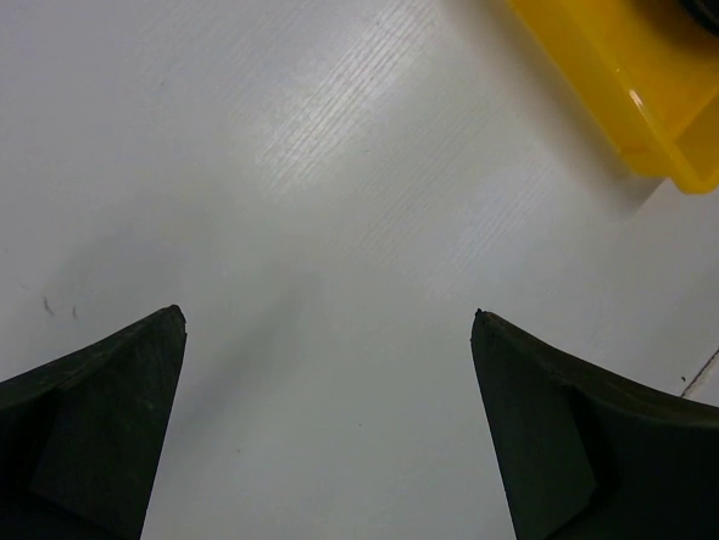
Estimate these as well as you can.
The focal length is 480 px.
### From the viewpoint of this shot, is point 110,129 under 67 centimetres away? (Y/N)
Y.

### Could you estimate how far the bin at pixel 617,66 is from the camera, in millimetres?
331 millimetres from the camera.

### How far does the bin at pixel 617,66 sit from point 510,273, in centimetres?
My estimate is 16.8 centimetres.

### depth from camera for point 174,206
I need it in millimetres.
321 millimetres from the camera.

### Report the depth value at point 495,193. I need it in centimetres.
38.0 centimetres or so.

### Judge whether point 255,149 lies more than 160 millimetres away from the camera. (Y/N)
Y.

